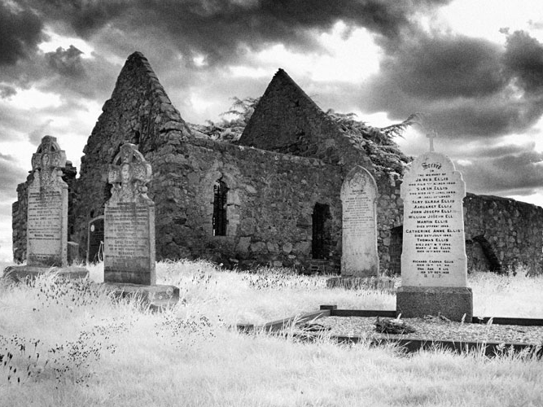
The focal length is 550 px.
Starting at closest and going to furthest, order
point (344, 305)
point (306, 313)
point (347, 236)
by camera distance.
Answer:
point (306, 313)
point (344, 305)
point (347, 236)

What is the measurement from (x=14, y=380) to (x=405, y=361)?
11.8ft

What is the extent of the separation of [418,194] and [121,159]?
5154 mm

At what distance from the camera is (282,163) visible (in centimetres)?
1614

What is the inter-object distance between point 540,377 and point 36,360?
183 inches

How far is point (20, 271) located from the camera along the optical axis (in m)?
10.2

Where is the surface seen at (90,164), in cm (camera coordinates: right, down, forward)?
(-591, -129, 1804)

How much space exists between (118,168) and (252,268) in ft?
20.5

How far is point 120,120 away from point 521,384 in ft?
47.2

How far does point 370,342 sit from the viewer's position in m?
6.16

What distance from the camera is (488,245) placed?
19.7 m

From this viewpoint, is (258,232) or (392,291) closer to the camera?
(392,291)

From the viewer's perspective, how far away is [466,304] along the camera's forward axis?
326 inches

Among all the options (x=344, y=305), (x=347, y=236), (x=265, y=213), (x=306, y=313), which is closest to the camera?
(x=306, y=313)

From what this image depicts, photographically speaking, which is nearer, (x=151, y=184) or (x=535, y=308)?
(x=535, y=308)

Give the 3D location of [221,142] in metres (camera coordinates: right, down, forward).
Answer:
(-1.37, -1.67, 14.91)

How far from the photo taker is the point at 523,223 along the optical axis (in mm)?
21383

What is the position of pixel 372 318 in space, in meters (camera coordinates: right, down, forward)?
(1.59, 1.81, 8.58)

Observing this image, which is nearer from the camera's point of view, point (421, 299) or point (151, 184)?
point (421, 299)

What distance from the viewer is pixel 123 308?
25.0 ft

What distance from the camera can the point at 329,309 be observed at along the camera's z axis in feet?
29.4

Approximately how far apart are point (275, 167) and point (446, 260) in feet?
26.4

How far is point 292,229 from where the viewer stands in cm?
1619
